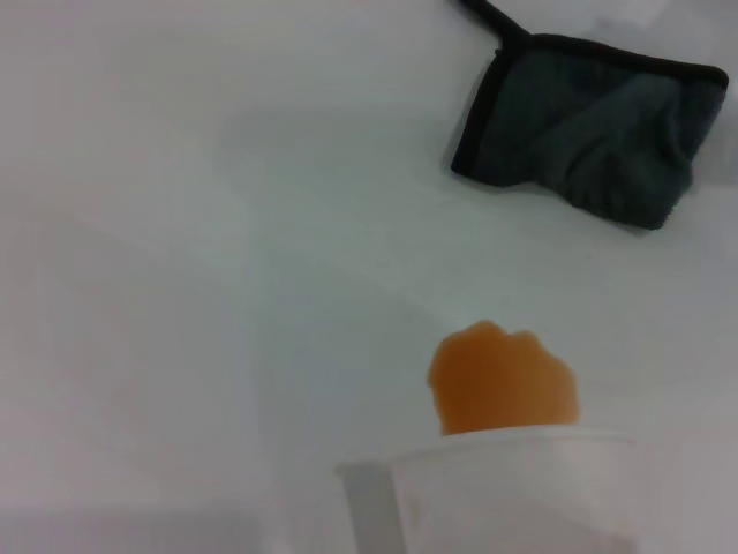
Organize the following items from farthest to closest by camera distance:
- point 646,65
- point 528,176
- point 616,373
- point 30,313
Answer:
point 646,65 → point 528,176 → point 616,373 → point 30,313

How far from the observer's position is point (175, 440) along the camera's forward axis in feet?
0.78

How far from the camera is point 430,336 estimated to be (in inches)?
10.64

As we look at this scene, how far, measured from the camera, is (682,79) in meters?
0.33

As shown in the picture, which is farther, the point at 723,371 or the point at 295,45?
the point at 295,45

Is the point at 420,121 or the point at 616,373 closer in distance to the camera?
the point at 616,373

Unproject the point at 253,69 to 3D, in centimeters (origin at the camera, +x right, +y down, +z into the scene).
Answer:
(-4.9, -9.6, 32.1)

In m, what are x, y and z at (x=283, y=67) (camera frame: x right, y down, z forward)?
(-0.036, -0.098, 0.324)

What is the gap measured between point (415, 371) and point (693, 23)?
27.1 cm

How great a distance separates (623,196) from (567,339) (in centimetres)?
7.2

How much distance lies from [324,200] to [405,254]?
0.134 feet

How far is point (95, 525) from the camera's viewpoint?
8.66 inches

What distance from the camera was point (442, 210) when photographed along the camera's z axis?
0.30m

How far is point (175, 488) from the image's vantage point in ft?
0.75

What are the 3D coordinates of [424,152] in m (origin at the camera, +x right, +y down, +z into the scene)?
(0.028, -0.057, 0.314)

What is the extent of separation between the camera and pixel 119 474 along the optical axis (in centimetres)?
22.8

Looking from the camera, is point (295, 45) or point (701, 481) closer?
point (701, 481)

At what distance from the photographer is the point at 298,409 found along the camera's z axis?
248 mm

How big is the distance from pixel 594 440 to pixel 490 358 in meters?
0.05

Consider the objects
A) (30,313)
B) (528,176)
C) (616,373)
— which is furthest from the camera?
(528,176)

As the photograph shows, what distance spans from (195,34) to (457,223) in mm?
149

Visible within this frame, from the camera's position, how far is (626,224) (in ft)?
1.02

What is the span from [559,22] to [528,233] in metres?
0.14
